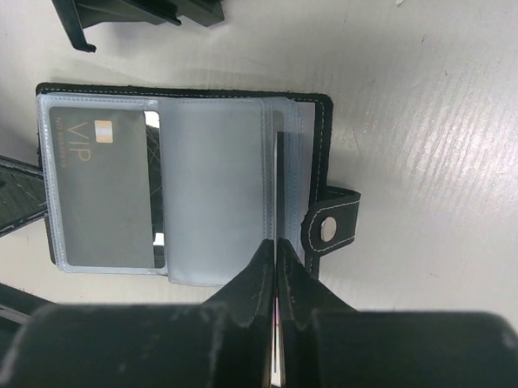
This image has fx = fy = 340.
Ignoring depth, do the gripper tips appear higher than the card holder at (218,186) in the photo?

No.

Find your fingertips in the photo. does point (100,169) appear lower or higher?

Higher.

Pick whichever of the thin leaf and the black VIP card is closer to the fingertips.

The thin leaf.

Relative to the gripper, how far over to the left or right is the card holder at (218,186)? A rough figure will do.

3 centimeters to the left.

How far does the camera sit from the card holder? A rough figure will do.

16 centimeters.

